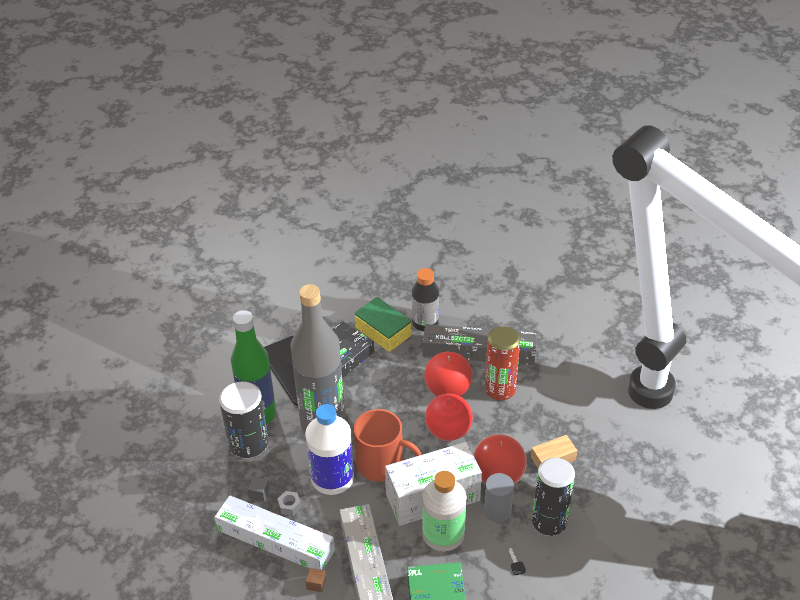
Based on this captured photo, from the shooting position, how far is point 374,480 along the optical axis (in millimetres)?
1749

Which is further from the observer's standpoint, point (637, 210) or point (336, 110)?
point (336, 110)

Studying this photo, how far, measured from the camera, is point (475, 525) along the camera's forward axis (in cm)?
168.9

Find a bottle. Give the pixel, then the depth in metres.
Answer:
[443,512], 1.589 metres

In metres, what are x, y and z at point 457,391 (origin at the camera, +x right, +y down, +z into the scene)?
(0.096, 0.152, 1.828)

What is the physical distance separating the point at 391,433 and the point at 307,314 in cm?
26.2

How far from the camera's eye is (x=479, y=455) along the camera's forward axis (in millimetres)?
1704

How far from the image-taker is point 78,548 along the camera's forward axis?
5.481 feet

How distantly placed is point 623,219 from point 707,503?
0.68 meters

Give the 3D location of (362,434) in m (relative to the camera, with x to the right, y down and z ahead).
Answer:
(-0.060, 0.215, 1.761)

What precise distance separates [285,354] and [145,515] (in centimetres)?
38.1

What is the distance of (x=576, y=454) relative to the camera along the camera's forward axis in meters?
1.76

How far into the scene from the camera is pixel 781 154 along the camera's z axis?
233.1cm

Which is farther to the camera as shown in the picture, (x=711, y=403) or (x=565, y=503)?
(x=711, y=403)

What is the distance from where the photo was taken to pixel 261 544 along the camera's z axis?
1655 millimetres

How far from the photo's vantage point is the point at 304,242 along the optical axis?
2.16m

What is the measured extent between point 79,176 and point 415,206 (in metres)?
0.71

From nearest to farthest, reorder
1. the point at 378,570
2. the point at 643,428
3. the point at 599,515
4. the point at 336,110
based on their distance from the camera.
the point at 378,570 < the point at 599,515 < the point at 643,428 < the point at 336,110
